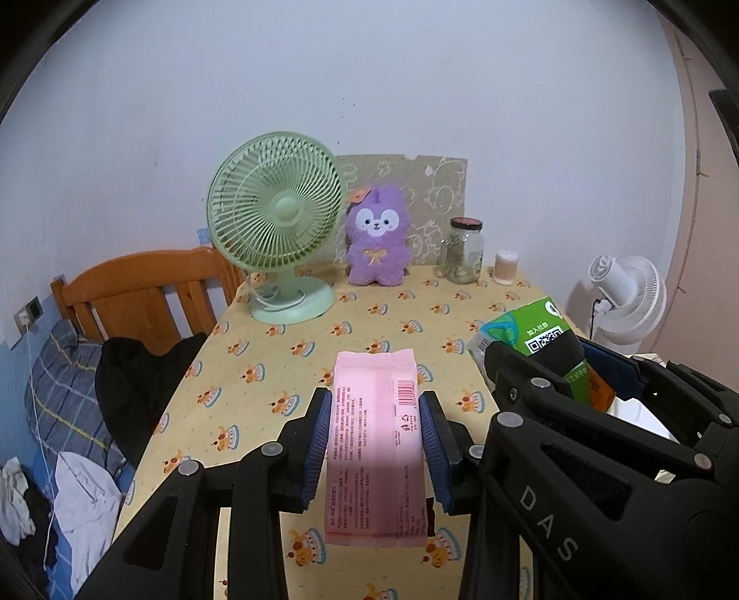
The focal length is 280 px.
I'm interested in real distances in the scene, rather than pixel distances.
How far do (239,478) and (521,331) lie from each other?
126 mm

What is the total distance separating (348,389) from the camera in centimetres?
12.4

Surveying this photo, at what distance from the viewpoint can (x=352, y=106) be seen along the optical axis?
49.6 centimetres

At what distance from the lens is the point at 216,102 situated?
440 mm

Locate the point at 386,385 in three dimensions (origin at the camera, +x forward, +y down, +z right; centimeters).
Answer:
(12.5, 2.8, 0.6)

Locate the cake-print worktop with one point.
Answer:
(370,319)

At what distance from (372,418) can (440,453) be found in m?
0.041

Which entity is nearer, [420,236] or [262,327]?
[262,327]

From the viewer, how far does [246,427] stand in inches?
11.97

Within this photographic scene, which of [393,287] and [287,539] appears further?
[393,287]

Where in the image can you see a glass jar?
(463,252)

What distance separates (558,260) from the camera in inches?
28.33

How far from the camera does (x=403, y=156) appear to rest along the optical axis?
0.568m

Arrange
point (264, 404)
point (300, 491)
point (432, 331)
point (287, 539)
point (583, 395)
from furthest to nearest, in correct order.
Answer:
point (432, 331)
point (264, 404)
point (287, 539)
point (583, 395)
point (300, 491)

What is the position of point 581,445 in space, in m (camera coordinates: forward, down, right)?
(0.049, 0.029, 0.049)

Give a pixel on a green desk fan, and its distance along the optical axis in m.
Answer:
[277,222], 0.360 m

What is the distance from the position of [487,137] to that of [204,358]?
76.3 centimetres

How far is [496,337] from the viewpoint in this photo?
123 mm

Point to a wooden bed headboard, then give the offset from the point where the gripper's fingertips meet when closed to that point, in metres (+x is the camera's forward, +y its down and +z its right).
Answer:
(143,286), offset (0.510, -0.143, -0.682)

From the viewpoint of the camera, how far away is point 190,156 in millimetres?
503

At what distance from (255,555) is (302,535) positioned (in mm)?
218
